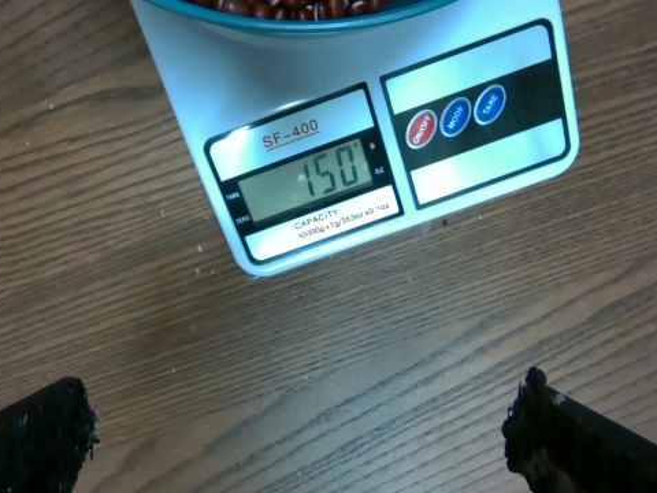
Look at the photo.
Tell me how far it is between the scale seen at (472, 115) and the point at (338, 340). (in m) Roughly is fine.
Somewhere around 0.12 m.
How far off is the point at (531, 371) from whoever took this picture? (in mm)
Roughly 222 mm from the viewpoint.
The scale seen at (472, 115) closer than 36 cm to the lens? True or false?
true
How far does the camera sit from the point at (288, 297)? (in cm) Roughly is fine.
It's about 21 cm away.
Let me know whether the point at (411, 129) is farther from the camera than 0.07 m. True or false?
true
